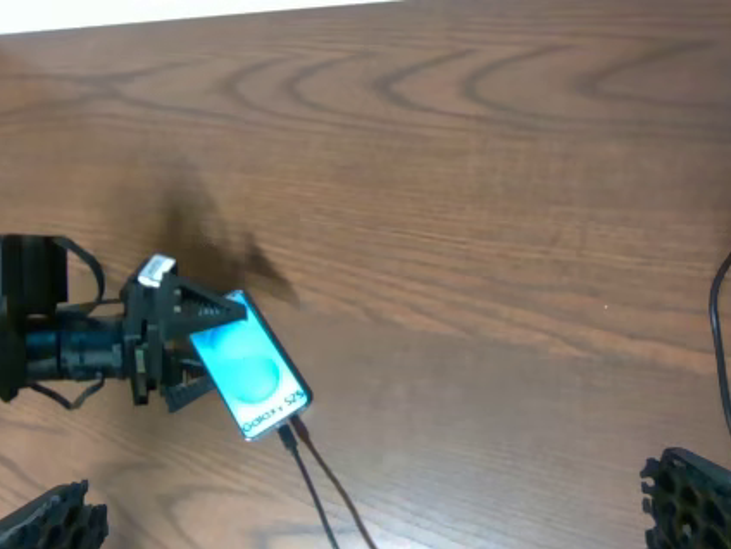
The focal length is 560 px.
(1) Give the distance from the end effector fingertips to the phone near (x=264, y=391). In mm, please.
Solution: 396 mm from the fingertips.
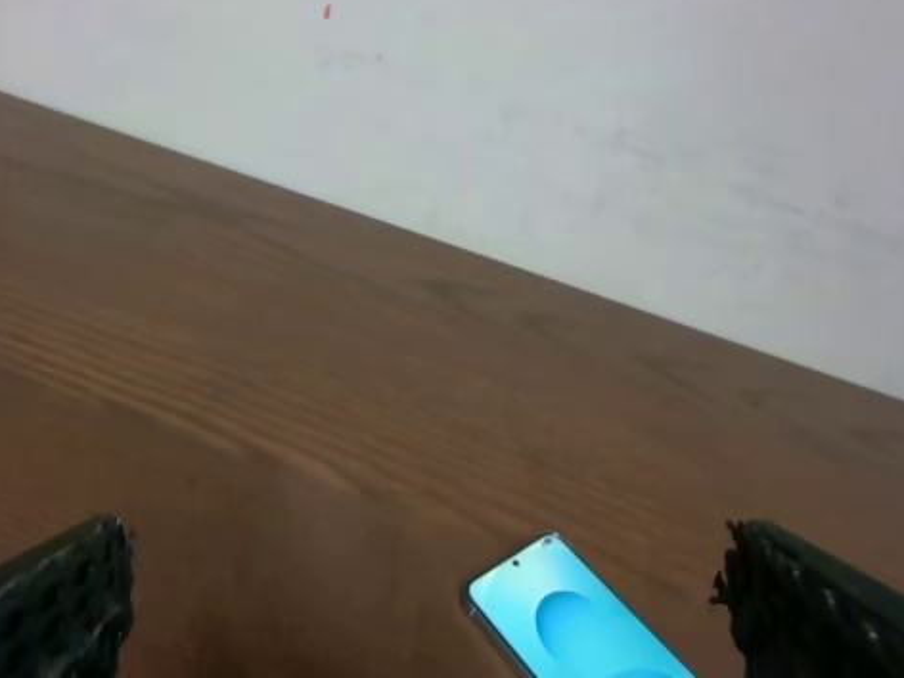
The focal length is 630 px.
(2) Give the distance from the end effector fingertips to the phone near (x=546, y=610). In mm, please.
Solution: 218 mm from the fingertips.
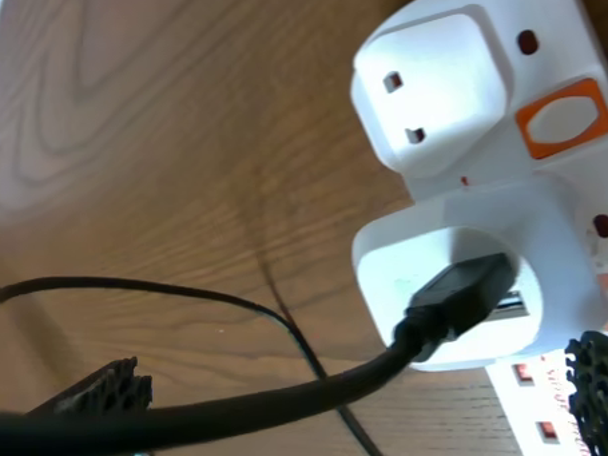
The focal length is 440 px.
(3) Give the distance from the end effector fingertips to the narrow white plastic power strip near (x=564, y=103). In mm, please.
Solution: 95 mm from the fingertips.
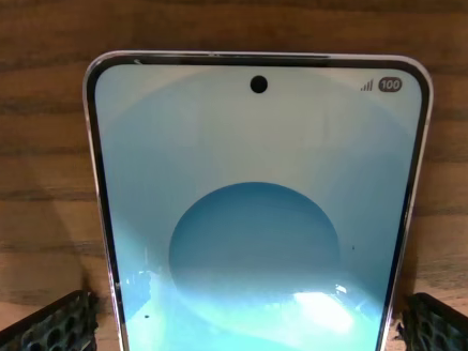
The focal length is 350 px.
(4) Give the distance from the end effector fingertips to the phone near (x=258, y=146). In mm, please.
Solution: 48 mm from the fingertips.
